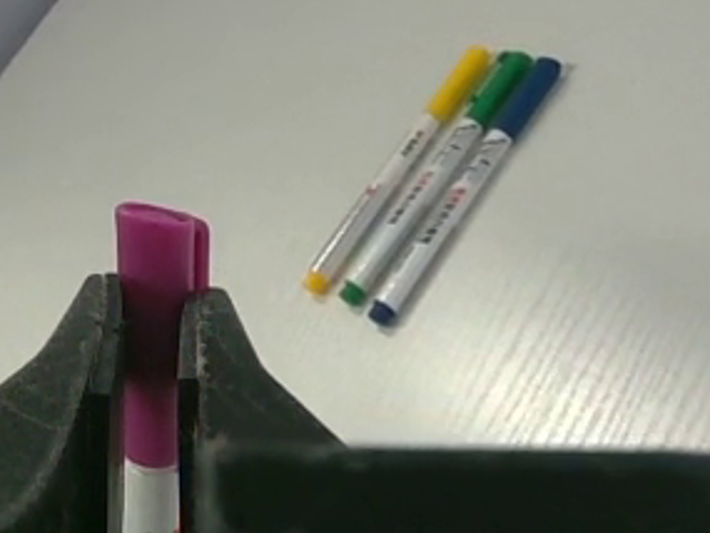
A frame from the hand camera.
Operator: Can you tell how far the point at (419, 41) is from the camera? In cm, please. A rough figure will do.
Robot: 51 cm
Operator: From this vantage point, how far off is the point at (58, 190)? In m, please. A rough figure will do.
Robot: 0.61 m
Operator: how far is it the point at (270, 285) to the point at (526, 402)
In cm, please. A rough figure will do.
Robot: 15 cm
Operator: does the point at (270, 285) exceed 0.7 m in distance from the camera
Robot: nope
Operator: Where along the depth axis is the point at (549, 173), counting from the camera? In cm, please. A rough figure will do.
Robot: 42 cm
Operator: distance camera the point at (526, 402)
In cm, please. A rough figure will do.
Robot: 37 cm
